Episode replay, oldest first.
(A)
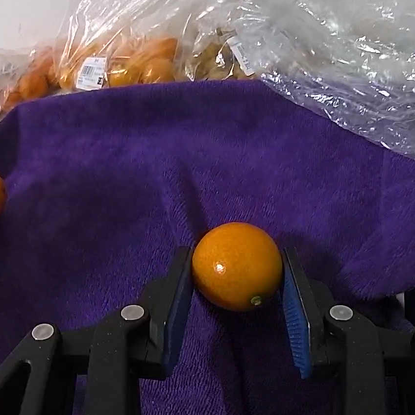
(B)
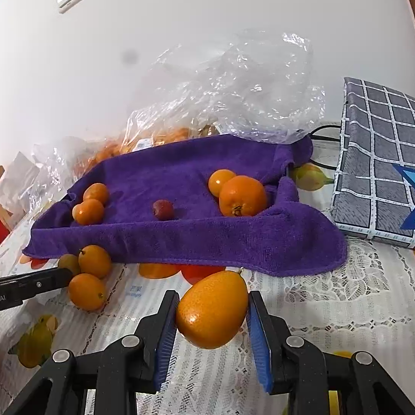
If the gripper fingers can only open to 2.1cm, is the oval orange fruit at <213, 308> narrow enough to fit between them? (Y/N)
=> N
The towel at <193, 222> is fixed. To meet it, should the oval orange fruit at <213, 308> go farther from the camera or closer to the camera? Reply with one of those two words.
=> farther
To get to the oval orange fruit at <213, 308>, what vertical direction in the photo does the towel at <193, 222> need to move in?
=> down
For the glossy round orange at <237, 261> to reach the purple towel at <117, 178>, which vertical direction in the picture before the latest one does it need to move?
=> up
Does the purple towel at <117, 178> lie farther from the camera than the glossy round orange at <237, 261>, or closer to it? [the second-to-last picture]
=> farther
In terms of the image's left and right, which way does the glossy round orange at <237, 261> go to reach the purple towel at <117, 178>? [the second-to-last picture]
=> left
